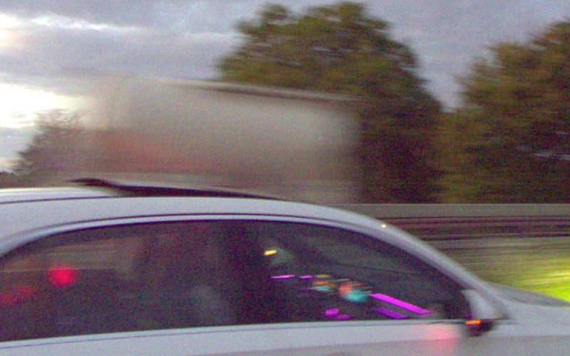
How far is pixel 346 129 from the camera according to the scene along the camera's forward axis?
1661cm

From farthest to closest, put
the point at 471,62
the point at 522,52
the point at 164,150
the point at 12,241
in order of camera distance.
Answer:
1. the point at 471,62
2. the point at 522,52
3. the point at 164,150
4. the point at 12,241

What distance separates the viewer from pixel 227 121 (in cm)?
1521

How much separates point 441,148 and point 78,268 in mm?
28676

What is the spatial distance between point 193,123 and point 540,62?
17.0 meters

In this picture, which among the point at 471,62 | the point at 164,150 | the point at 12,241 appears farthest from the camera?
the point at 471,62

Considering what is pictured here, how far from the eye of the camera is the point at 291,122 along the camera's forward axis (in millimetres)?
15995

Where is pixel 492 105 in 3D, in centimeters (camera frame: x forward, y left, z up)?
(2748, -831, 278)

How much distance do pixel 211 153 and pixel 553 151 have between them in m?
18.4

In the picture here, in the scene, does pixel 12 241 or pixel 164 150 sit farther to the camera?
pixel 164 150

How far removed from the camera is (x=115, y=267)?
2.16 m

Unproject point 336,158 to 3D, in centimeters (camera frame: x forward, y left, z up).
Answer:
(1652, -124, 44)

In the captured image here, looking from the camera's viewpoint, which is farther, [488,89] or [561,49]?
[561,49]

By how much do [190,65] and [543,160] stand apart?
62.7 ft

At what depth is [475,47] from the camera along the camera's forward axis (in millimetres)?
27409

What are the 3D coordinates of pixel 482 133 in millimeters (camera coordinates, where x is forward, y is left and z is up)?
(28717, -8279, 1780)

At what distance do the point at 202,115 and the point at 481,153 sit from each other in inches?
596

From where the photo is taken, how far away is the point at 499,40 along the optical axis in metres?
27.5

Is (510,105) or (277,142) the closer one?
(277,142)

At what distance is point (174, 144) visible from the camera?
1480 cm

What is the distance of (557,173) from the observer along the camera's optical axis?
29227 millimetres

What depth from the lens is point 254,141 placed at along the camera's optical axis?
15.5 metres

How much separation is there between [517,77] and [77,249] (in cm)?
2678
